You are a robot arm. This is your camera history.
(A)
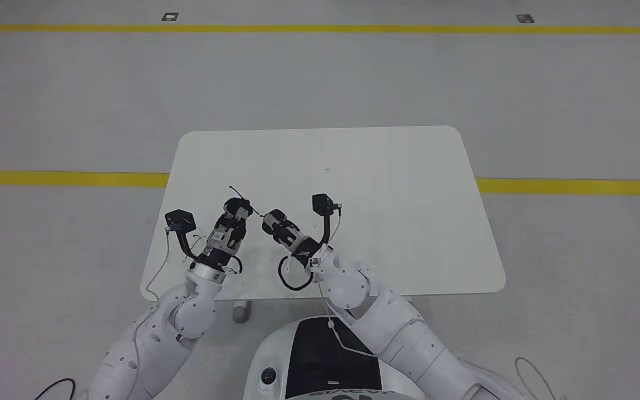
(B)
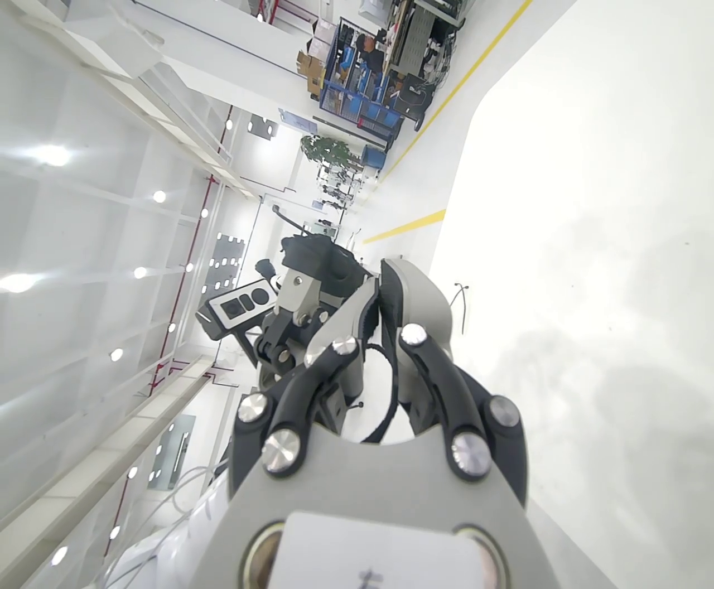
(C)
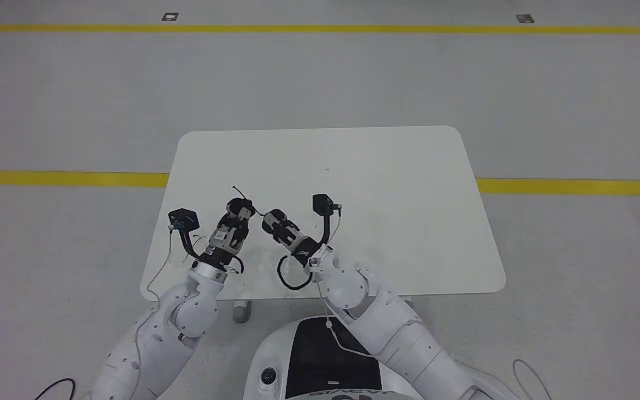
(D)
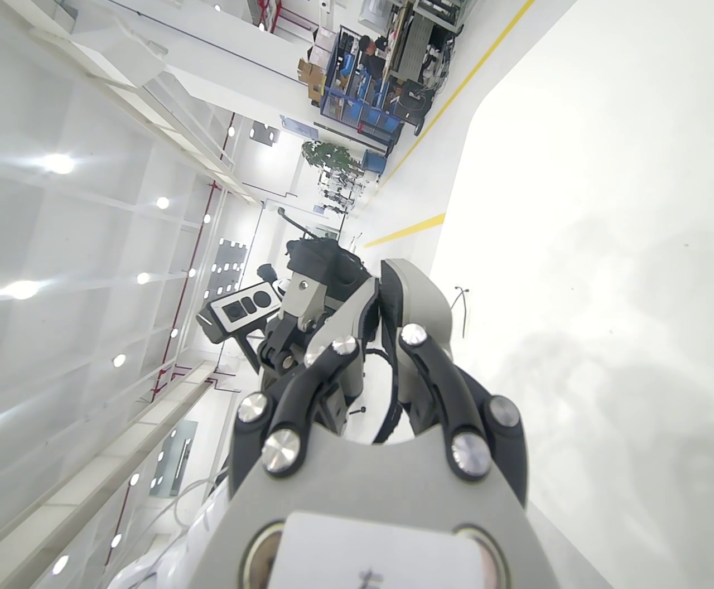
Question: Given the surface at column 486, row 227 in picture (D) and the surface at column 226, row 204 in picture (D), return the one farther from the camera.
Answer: The surface at column 226, row 204 in picture (D)

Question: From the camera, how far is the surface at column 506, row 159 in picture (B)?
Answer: 39.1 cm

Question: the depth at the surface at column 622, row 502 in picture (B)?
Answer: 16.5 cm

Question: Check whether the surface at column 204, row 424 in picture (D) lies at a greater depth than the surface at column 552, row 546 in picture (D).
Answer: Yes

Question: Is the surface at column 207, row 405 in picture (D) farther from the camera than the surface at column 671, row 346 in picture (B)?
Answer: Yes

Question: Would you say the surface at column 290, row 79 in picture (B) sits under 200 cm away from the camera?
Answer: No

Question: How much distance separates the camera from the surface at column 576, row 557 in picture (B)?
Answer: 17.9 cm

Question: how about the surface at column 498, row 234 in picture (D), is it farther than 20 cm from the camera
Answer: Yes

